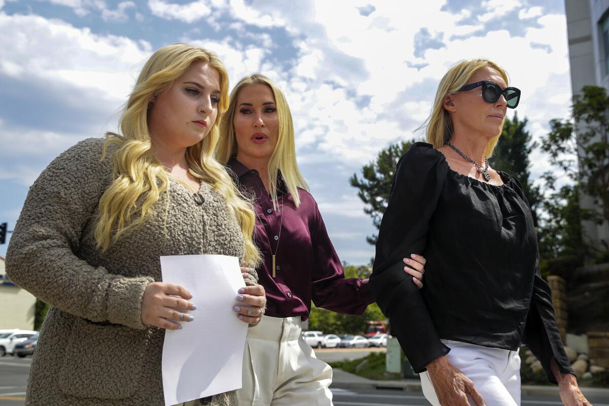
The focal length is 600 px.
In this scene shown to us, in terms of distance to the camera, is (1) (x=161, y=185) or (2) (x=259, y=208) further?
(2) (x=259, y=208)

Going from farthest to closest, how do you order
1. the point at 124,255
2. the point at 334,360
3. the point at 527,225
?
1. the point at 334,360
2. the point at 527,225
3. the point at 124,255

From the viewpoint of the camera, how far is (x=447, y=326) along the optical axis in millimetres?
2283

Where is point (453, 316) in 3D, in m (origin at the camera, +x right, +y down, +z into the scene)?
(0.57, 0.43, 2.29)

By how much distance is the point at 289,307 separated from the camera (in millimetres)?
2729

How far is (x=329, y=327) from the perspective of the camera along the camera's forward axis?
70750 mm

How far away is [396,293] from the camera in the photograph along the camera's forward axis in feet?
7.52

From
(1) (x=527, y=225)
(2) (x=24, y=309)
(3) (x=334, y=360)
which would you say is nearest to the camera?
(1) (x=527, y=225)

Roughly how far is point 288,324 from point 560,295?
1970cm

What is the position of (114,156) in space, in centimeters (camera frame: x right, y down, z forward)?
(-60, -15, 190)

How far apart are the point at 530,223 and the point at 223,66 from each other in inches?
57.3

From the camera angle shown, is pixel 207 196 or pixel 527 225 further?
pixel 527 225

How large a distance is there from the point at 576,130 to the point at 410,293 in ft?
68.0

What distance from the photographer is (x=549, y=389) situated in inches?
590

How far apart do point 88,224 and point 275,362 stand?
3.83 feet

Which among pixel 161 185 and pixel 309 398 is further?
pixel 309 398

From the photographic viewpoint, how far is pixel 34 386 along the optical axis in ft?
5.58

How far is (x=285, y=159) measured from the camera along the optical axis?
314cm

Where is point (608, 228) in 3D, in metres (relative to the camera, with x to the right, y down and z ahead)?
(11.65, 0.96, 23.06)

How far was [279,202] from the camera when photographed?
3.03m

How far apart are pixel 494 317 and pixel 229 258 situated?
106 centimetres

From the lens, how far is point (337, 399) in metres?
13.8

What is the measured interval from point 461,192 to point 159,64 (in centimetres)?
127
